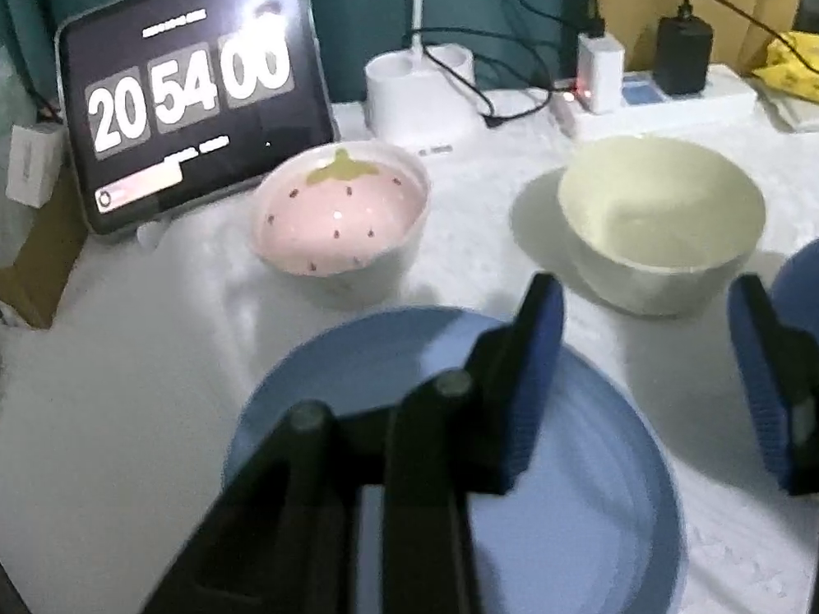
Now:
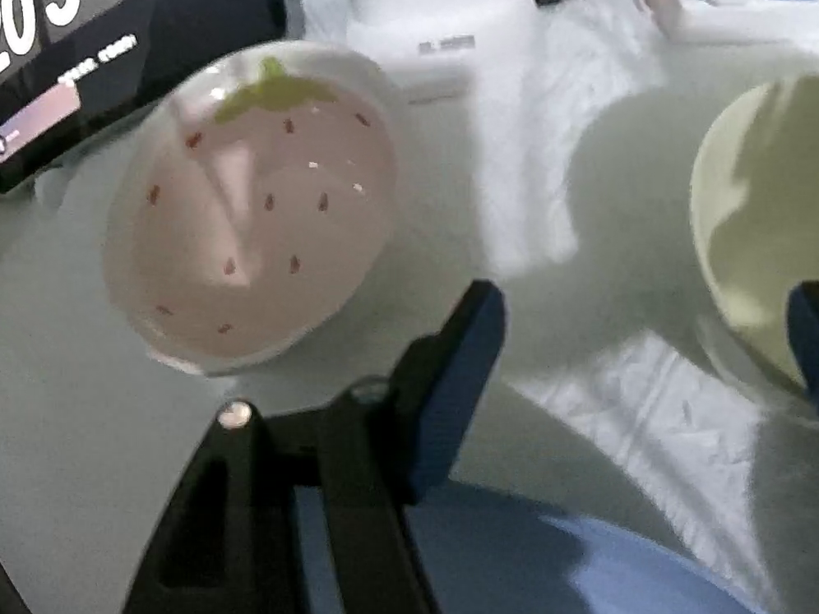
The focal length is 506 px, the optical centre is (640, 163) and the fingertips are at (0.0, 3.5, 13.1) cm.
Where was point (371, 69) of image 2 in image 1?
[403, 153]
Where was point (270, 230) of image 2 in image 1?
[338, 248]
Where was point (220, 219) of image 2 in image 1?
[308, 241]
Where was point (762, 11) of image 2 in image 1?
[630, 114]
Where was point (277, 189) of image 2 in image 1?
[341, 226]
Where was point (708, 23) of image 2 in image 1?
[594, 127]
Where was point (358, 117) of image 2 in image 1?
[395, 181]
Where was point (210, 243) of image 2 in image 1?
[302, 253]
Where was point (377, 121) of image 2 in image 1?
[408, 182]
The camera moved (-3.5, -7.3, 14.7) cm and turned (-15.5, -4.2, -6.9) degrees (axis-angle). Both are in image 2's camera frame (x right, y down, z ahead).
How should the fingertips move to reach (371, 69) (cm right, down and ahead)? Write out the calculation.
In image 1: (403, 153)
Lens distortion: too large to triangulate
Estimated depth ≈ 14.9 cm
Right of the camera ≈ -8.9 cm
Down from the camera ≈ -3.1 cm
Offset = (right, down, depth) − fingertips = (-8.9, -3.1, 14.9) − (0.0, 3.5, 13.1) = (-8.9, -6.6, 1.8) cm
If I closed now, would that point be between the fingertips? no
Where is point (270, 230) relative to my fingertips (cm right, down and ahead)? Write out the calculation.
In image 1: (338, 248)
Lens distortion: large, but it has little effect on this depth
Corrected for the turn = (338, 248) rotated by (15.5, 4.2, 6.9) degrees = (387, 76)
Shift in y = 76 − 230 = -154 px
Pixels from centre = 76 − 163 = -87 px
Depth = (focal length × move down − pixels from centre × move ahead) / shift = (506 × (-7.3) − (-87) × 14.7) / (-154) = (-3693.8 − (-1278.9)) / (-154) = -2414.9 / (-154) = 15.7 cm
Right of the camera ≈ -14.4 cm
Down from the camera ≈ 2.6 cm
Offset = (right, down, depth) − fingertips = (-14.4, 2.6, 15.7) − (0.0, 3.5, 13.1) = (-14.4, -0.9, 2.6) cm
If I closed now, would that point be between the fingertips? no
